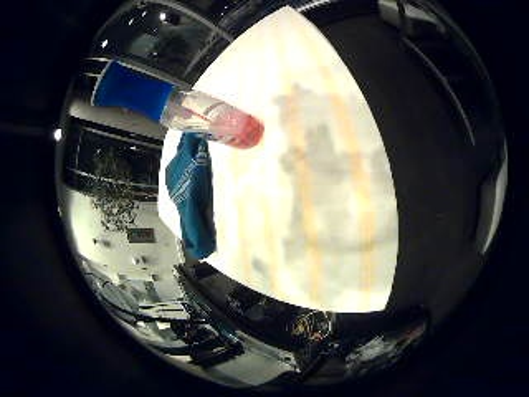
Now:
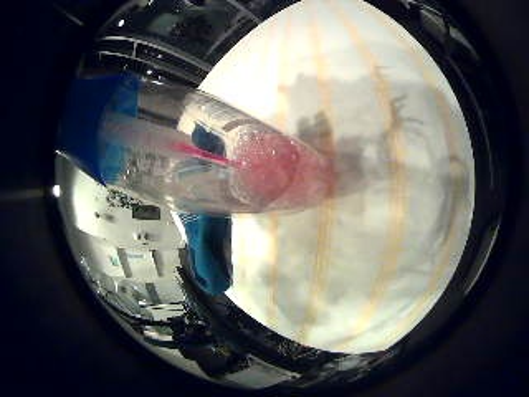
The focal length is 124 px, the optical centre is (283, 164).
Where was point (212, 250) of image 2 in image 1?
[197, 207]
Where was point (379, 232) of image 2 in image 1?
[290, 148]
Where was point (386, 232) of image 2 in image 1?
[293, 147]
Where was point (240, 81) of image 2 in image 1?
[215, 94]
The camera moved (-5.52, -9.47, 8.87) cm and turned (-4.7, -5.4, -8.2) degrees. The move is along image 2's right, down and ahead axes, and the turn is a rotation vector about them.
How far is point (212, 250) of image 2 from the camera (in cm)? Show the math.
Match in image 1: (197, 207)
Lens distortion: too large to triangulate
Depth by eye ≈ 15.9 cm
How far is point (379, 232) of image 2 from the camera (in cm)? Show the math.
Match in image 1: (290, 148)
Lens distortion: too large to triangulate
Depth by eye ≈ 8.4 cm
